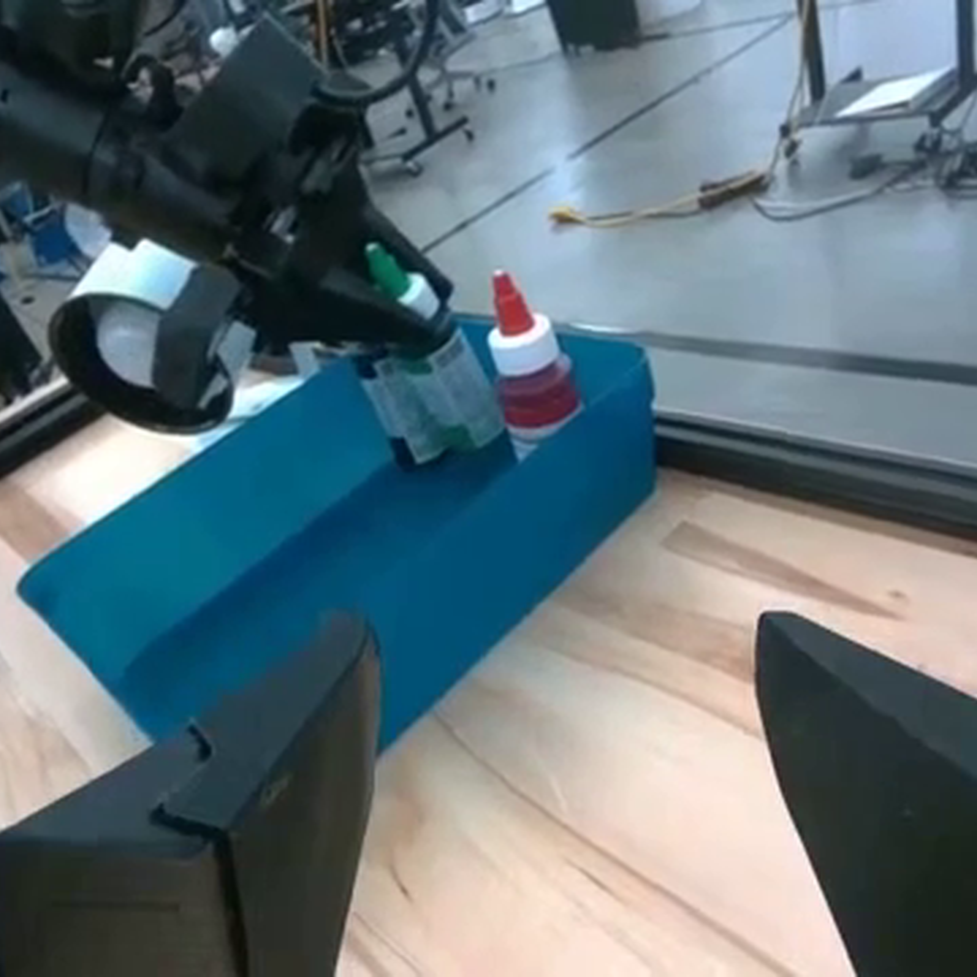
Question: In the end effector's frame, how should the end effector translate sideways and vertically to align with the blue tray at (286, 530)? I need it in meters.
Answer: left: 0.119, down: 0.130

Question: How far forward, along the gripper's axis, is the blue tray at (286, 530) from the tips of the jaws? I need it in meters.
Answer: 0.344

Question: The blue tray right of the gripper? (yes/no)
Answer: no

